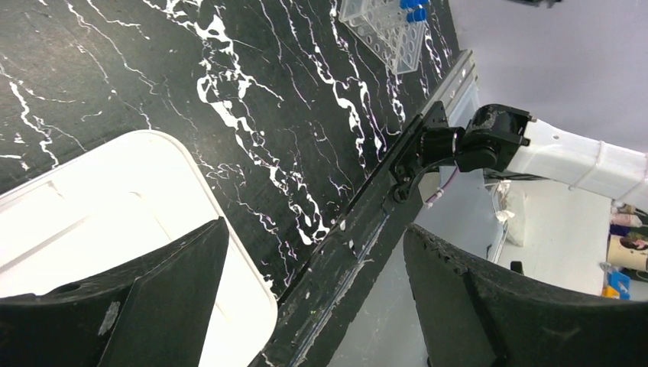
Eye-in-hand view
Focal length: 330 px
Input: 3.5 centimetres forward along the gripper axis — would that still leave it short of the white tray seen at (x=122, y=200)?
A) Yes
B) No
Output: A
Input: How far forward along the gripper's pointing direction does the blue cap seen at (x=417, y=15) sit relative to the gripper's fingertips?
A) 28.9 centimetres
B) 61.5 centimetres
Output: A
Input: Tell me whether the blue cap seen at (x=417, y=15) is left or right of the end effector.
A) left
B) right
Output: B
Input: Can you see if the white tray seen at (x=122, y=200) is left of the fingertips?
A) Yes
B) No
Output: A
